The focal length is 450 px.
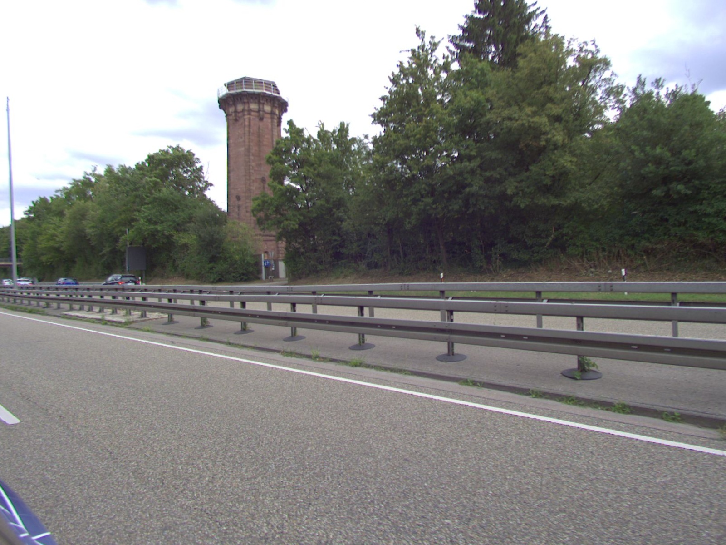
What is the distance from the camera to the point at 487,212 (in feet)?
79.1

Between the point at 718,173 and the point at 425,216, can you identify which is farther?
the point at 425,216

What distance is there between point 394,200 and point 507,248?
7.06 metres

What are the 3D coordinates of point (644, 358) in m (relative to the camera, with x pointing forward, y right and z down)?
(5.28, 3.28, 0.97)

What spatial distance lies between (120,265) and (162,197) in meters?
21.7

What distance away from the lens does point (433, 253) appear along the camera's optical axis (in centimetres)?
2959

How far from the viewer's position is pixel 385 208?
28006mm

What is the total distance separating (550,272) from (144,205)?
53.2 m

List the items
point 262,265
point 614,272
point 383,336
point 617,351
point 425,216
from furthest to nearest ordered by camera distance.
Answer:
point 262,265
point 425,216
point 614,272
point 383,336
point 617,351

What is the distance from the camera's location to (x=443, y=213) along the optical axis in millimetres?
26439

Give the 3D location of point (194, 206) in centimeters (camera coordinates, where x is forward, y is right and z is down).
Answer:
(5301, -1975, -749)

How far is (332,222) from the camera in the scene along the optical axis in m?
33.2

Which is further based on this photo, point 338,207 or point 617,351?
point 338,207

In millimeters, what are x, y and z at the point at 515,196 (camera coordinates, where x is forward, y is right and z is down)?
(23843, 8027, -3890)

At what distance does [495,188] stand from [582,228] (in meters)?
4.61

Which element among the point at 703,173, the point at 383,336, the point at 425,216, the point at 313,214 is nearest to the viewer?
the point at 383,336

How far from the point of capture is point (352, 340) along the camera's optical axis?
9508mm

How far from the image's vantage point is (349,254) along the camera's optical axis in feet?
109

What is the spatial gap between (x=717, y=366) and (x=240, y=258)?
152 ft

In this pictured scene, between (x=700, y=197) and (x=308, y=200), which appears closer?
(x=700, y=197)

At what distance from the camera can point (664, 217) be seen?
66.7ft

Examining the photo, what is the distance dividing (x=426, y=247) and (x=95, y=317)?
60.3 feet

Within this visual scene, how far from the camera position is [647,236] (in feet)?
66.9
